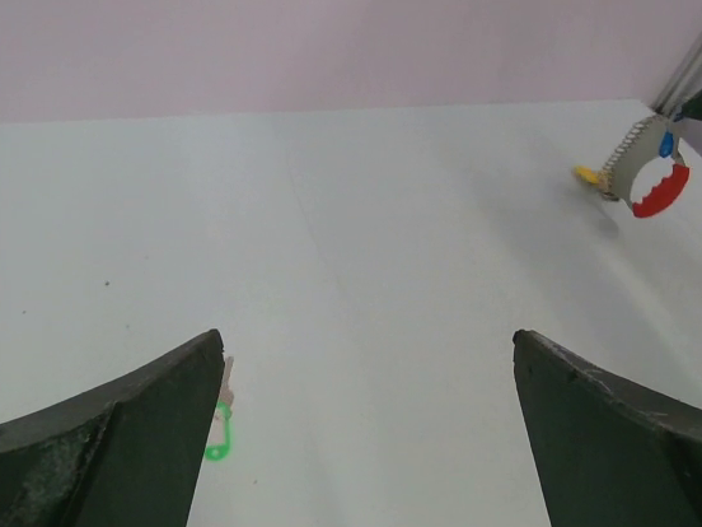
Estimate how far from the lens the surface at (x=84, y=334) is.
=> Depth: 43.8 centimeters.
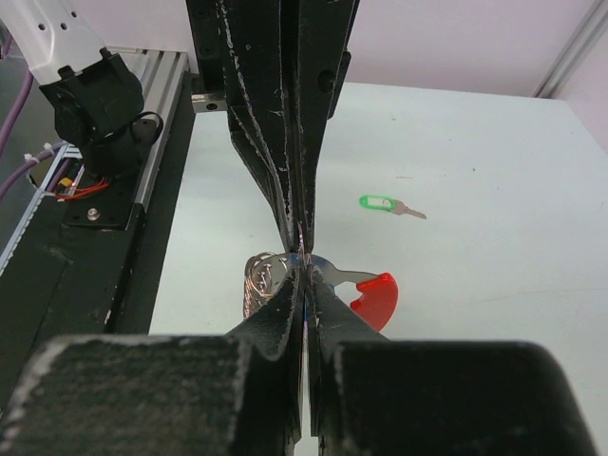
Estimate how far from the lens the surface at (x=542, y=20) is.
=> Depth: 66.3 centimeters.
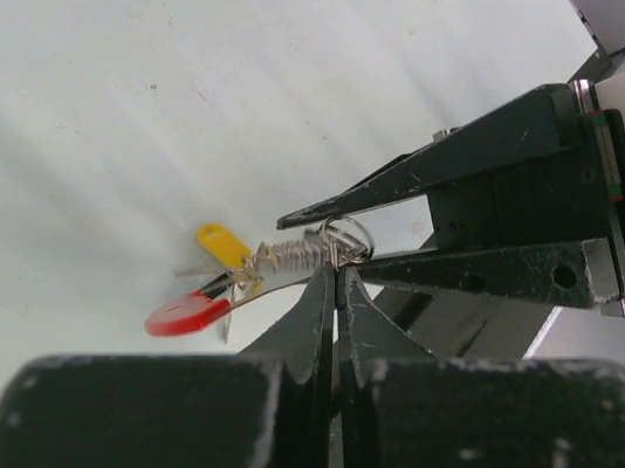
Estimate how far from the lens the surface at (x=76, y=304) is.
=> Depth: 31.8 centimeters.
